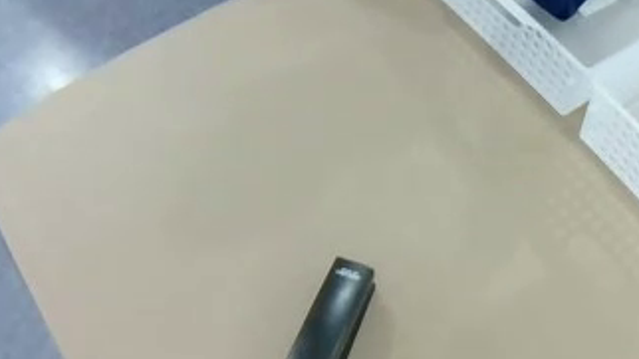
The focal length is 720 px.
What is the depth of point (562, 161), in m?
0.581
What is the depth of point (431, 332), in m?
0.505
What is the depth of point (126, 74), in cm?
58.8
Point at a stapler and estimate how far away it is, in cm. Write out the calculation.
Position in the image: (324, 344)
Edges: (297, 337), (347, 357)
Size in the image = sqrt((347 - 297)^2 + (357 - 337)^2) = 54 px
Physical size ≈ 3.4 cm
Depth = focal length * physical size / size in the image = 720 * 3.4 / 54 = 45.3 cm
